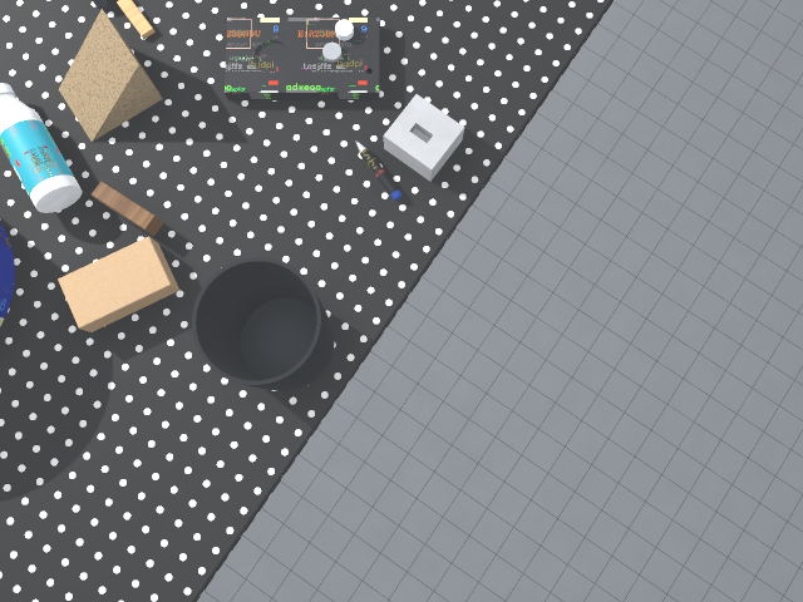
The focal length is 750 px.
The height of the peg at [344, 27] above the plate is 1.1 centimetres.
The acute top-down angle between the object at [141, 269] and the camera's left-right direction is 27 deg.
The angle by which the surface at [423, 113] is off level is 0 deg.
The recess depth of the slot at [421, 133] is 1.5 centimetres.
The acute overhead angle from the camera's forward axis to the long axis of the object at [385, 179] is 36 deg.
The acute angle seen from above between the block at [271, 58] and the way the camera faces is 89 deg.
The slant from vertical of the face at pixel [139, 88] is 0 deg.
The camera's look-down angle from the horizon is 80 deg.
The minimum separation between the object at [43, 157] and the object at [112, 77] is 3.7 centimetres.
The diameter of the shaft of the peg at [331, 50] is 2.2 centimetres.
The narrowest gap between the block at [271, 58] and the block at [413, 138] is 4.1 centimetres.
